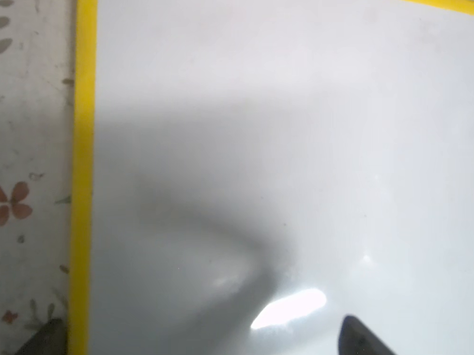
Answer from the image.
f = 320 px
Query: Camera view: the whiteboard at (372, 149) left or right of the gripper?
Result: Hmm, right.
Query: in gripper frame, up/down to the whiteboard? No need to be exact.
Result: Around 32 millimetres up, I think.
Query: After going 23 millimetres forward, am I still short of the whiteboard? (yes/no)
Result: yes
